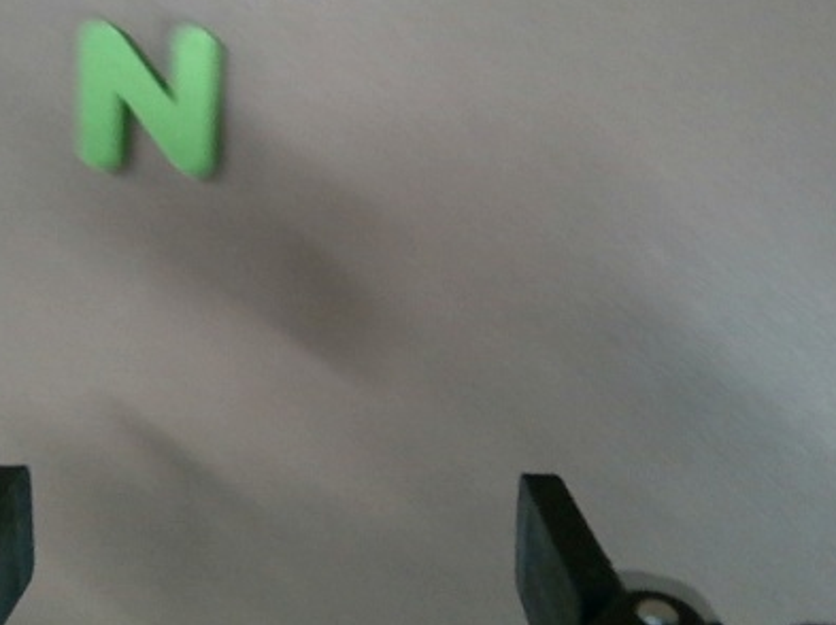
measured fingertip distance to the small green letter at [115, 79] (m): 0.097
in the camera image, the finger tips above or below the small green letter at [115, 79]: below
